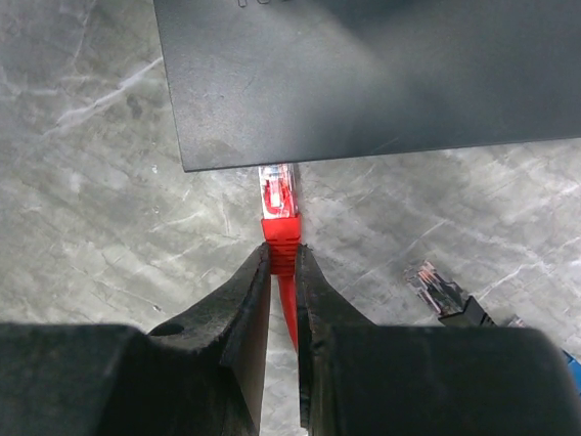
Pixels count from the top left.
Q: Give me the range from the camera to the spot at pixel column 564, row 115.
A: The spot at pixel column 564, row 115 sits about 10.6 cm away.
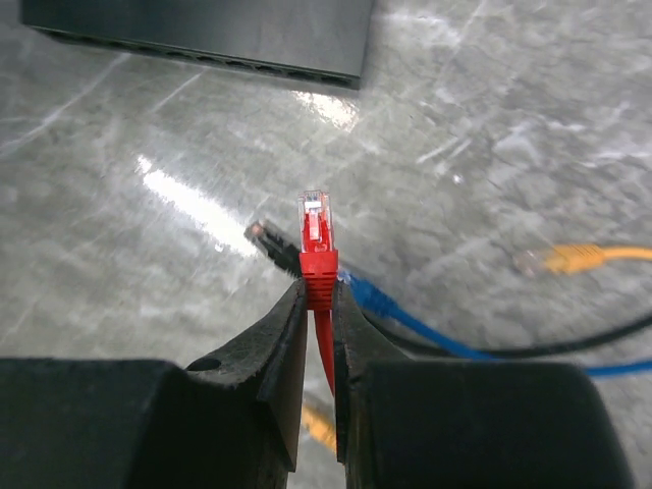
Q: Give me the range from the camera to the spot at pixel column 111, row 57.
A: The spot at pixel column 111, row 57 sits about 20.7 cm away.
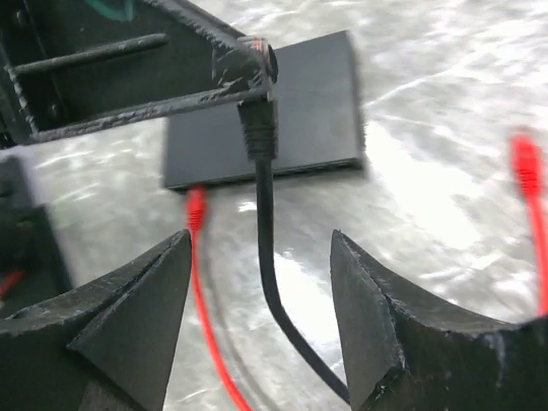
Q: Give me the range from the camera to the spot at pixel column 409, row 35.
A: The spot at pixel column 409, row 35 sits about 29.1 cm away.
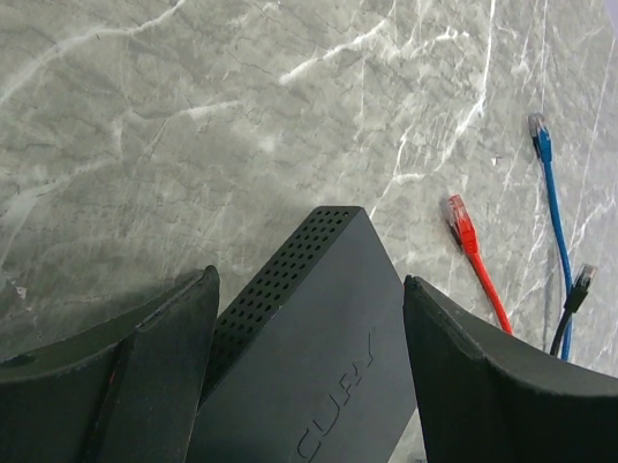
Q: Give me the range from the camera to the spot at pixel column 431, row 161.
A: The spot at pixel column 431, row 161 sits about 25.9 cm away.
